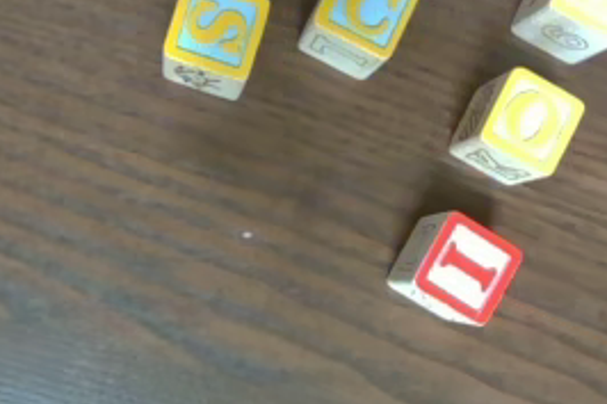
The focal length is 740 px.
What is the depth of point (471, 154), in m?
0.27
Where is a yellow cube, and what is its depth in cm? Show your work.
Location: (217, 23)
Endpoints: (172, 24), (257, 51)
Size in pixels = √((257 - 172)² + (51 - 24)²) = 89 px
Real size ≈ 3.0 cm
Depth = focal length · real size / size in pixels = 740 · 3.0 / 89 = 24.9 cm
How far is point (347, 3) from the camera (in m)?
0.25
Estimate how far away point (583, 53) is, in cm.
27.6
